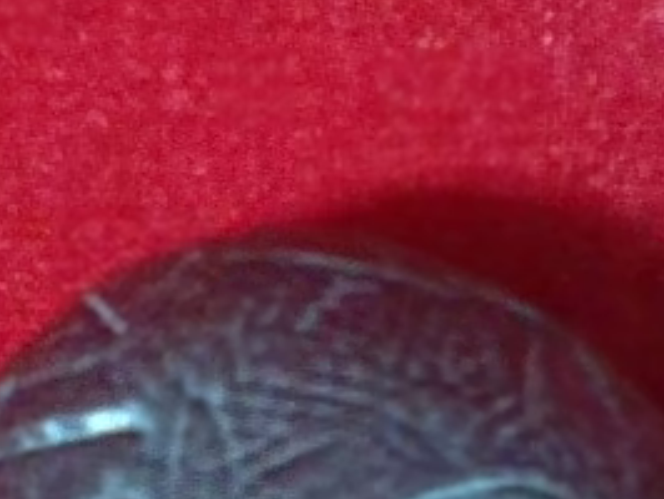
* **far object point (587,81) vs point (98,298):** point (587,81)
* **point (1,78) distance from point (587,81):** 5.1 cm
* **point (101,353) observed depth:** 9.7 cm
